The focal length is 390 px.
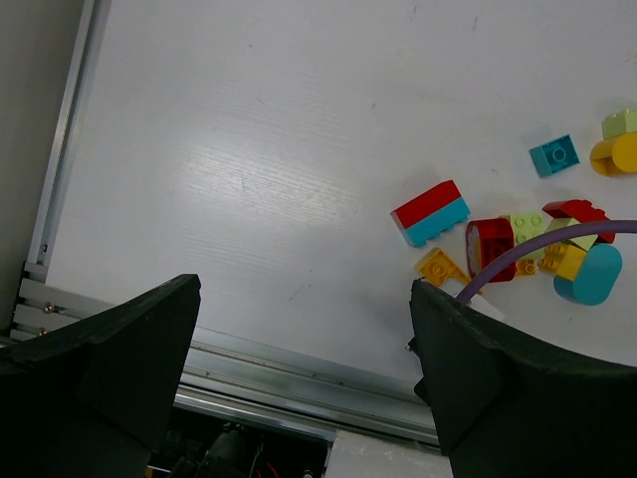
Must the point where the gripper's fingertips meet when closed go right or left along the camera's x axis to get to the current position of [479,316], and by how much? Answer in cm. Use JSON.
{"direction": "right", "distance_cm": 4.8}

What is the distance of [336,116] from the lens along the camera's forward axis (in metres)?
0.404

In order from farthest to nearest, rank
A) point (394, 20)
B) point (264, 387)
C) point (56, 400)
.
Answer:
point (264, 387)
point (394, 20)
point (56, 400)

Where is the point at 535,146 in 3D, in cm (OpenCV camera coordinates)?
(22.7, -10.0, 40.4)

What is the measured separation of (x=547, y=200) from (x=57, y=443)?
45.0cm

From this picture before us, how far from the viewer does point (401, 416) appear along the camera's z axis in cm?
43.4

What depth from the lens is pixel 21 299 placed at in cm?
43.4

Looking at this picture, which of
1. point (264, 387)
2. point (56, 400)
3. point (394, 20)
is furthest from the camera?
point (264, 387)

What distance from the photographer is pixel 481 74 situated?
1.318 feet

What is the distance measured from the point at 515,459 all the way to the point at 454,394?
0.092 ft

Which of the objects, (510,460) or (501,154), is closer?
(510,460)

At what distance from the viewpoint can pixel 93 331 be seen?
0.294 feet

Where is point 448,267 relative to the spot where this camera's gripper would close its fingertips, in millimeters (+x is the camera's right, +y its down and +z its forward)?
(137, 8, 244)

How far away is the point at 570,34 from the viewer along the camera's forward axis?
15.75 inches

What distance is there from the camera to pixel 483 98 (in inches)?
15.85

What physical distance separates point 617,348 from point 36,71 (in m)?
0.683

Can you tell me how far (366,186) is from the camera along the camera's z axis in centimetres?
40.7

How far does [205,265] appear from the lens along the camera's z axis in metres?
0.411

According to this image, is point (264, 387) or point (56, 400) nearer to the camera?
point (56, 400)

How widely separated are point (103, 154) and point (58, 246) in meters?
0.109

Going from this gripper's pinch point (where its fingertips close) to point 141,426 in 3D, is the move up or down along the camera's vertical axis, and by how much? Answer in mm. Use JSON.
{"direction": "down", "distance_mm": 33}

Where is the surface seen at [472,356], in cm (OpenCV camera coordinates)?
(3.5, 2.6, 8.8)

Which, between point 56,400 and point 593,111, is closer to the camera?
point 56,400

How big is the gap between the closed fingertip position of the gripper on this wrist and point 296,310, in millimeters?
270

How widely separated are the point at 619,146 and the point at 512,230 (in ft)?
0.444

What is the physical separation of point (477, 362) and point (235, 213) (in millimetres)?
349

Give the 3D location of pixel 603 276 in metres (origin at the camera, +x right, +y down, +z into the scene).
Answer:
(0.279, 0.033, 0.378)
